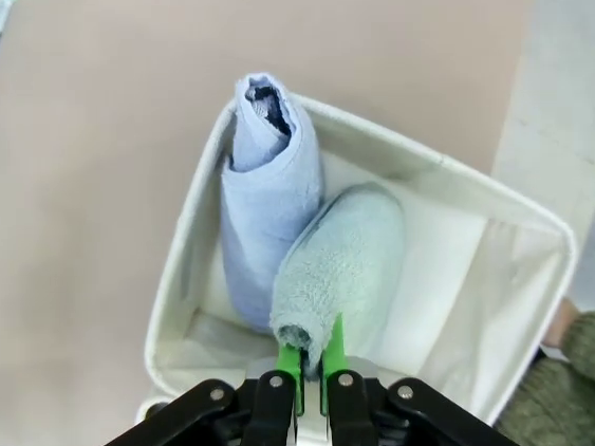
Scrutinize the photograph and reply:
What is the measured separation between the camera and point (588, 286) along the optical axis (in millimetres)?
1330

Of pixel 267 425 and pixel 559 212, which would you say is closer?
pixel 267 425

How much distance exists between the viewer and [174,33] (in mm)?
345

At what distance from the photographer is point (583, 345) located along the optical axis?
379mm

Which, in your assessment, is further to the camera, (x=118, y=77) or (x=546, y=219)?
(x=118, y=77)

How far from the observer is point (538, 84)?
3.889ft

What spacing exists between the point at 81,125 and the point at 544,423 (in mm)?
606

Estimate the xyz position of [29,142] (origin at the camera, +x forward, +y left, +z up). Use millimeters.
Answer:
(354, 303, 93)

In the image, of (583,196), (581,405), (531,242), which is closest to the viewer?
(531,242)

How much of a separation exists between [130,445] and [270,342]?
29.2cm

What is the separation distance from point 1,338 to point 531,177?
61.19 inches

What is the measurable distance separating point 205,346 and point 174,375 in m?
0.060

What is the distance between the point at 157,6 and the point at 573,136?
1.525m

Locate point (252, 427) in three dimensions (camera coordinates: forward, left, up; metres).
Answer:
(0.084, 0.011, -0.050)

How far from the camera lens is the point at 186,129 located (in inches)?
14.11

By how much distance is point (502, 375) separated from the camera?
277mm

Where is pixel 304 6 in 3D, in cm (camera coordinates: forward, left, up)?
(34.5, -0.7, 21.7)

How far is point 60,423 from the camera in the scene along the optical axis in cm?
40.2

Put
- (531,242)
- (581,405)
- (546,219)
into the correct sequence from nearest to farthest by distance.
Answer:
(546,219) < (531,242) < (581,405)

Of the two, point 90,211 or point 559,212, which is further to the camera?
point 559,212

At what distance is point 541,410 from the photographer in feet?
1.128

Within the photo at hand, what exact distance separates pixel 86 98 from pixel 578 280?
176.4 centimetres

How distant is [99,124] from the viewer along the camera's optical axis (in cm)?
35.5
